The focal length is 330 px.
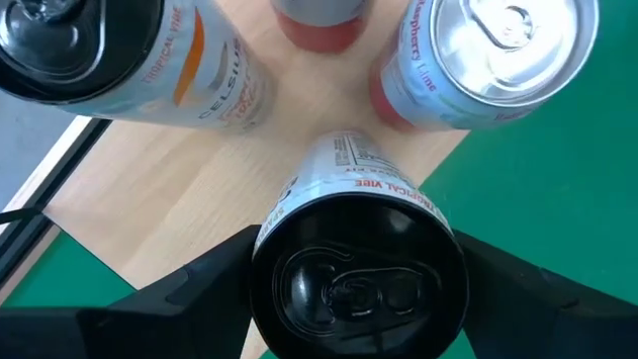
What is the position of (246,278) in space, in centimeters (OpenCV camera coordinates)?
(-1.9, 2.5, 8.3)

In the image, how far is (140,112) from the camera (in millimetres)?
102

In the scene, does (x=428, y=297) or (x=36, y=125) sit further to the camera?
(x=36, y=125)

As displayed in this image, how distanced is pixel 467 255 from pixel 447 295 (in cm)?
1.4

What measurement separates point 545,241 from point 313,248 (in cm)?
28.5

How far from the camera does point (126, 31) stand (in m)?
0.079

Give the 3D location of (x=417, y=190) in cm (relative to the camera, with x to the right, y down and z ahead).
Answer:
(2.8, 0.3, 9.2)

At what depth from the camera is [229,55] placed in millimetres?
122

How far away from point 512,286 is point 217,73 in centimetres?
10.9

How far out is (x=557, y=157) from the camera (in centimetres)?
27.4

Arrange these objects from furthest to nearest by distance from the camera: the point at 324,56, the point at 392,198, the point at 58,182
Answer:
the point at 58,182
the point at 324,56
the point at 392,198

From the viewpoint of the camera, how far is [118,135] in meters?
0.242

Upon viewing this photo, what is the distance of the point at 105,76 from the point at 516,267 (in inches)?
4.30

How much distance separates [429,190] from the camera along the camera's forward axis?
28.1cm

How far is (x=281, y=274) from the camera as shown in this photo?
0.261ft

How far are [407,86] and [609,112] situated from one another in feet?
0.798

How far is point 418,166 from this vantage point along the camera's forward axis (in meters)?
0.237

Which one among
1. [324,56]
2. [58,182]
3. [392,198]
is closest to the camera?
[392,198]

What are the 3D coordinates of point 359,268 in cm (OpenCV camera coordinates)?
(1.0, 2.1, 7.9)

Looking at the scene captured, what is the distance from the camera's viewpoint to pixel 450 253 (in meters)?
0.079

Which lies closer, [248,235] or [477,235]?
[248,235]

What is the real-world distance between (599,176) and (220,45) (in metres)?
0.319
